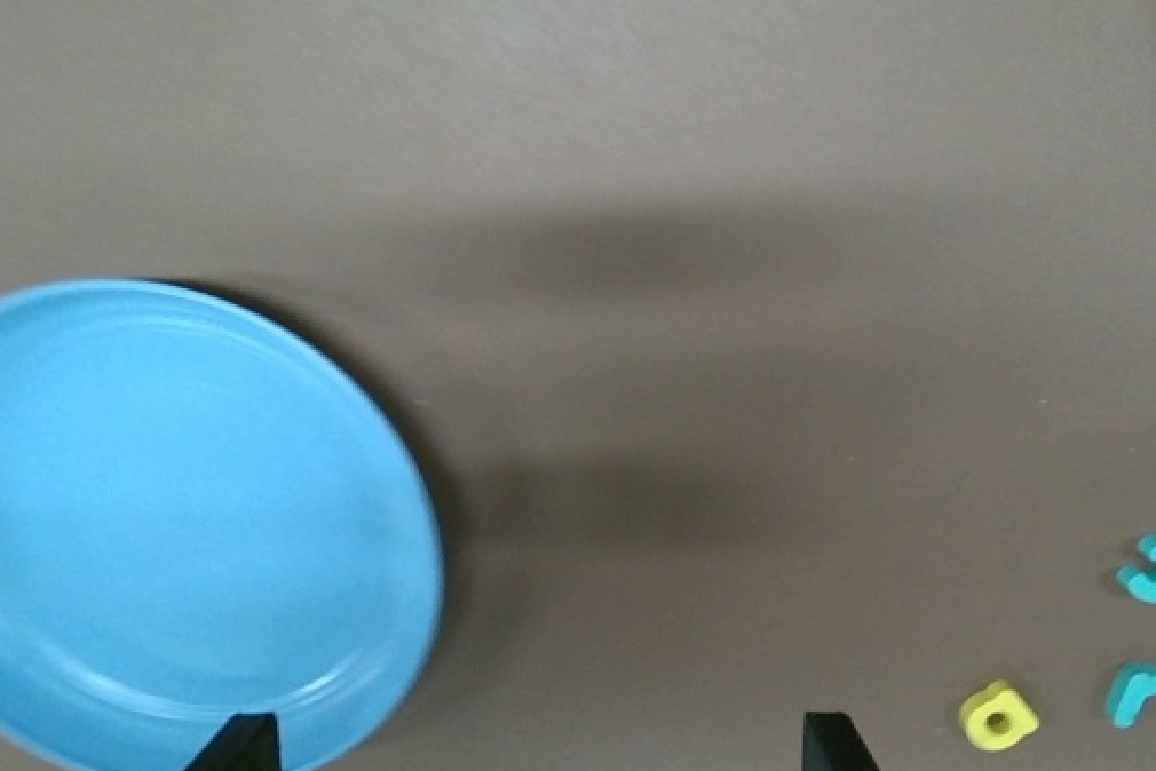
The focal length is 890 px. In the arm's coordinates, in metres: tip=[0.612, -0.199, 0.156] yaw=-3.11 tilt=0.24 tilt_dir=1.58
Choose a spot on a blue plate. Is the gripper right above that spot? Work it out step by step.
Blue plate: pixel (136, 525)
Going straight down, the gripper lands at: (572, 421)
Gap right in the image: about -0.162 m
Gap up in the image: about -0.036 m
Image right, in the arm's axes = (cos(yaw), sin(yaw)) = (cos(-3.11), sin(-3.11)) = (-1.000, -0.032)
Image up, in the arm's axes = (-sin(yaw), cos(yaw)) = (0.032, -1.000)
Move = gap right * image right + gap up * image up = -0.162 * (-1.000, -0.032) + (-0.036) * (0.032, -1.000) = (0.161, 0.041) m
Target = tip + move = (0.612, -0.199) + (0.161, 0.041) = (0.773, -0.158) m
Distance to move = sqrt(0.161^2 + 0.041^2) = 0.166 m
Lined up (within 0.02 m)? 0.166 >= 0.02, so no
